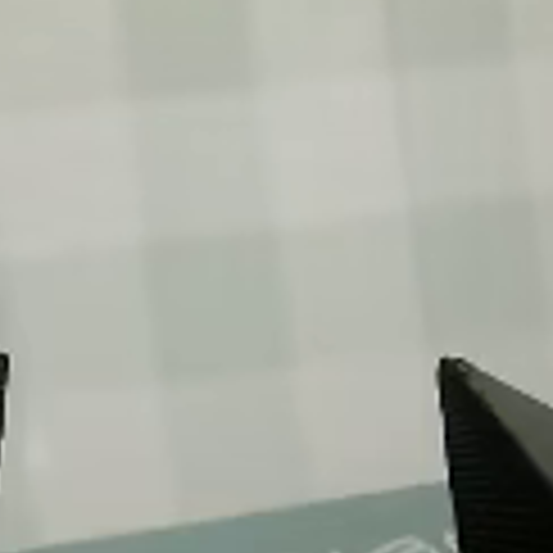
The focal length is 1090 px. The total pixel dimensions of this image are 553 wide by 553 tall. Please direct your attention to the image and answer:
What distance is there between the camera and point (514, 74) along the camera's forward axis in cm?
32.3

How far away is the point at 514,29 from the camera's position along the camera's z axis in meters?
0.32

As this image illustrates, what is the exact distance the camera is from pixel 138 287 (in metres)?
0.30

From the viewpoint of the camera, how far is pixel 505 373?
0.33 m

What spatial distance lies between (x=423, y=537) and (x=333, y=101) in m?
0.13

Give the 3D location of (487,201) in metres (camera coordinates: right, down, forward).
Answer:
(0.062, -0.022, 0.323)

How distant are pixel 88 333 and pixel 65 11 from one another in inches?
3.53

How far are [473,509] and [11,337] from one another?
0.21 metres

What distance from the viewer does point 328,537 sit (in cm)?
31.7

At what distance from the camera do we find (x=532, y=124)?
32.5cm

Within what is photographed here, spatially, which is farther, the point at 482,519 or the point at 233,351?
the point at 233,351

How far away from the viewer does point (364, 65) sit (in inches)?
12.39

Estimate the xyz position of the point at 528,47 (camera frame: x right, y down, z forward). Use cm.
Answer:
(7.5, -6.8, 32.4)

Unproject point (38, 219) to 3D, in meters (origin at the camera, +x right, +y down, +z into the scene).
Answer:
(-0.066, -0.016, 0.298)

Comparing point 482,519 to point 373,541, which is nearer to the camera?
point 482,519

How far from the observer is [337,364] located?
1.037ft

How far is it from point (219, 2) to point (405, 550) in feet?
0.55

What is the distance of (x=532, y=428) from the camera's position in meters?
0.10

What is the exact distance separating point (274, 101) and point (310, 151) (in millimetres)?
18

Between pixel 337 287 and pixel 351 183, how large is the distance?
0.03 metres

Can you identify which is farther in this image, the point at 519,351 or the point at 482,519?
the point at 519,351
